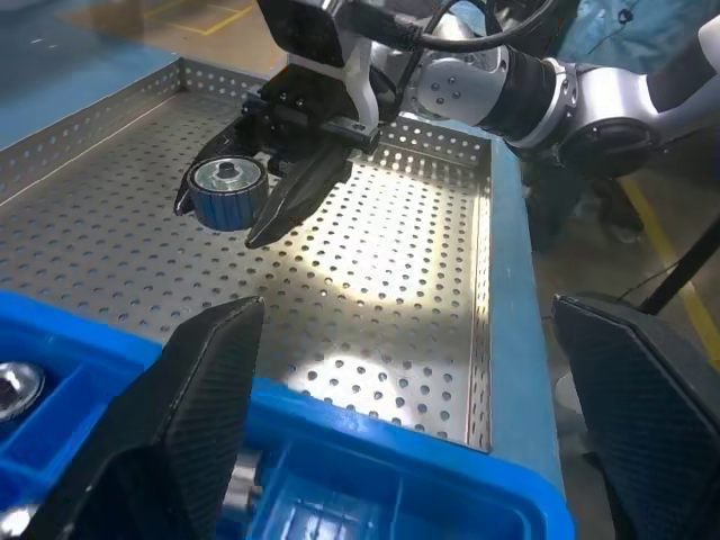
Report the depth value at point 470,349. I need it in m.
Somewhere near 0.317 m.
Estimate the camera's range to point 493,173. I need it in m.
I'd say 0.481 m.
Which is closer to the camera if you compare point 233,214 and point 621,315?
Point 621,315.
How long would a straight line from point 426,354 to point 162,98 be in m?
My estimate is 0.447 m.
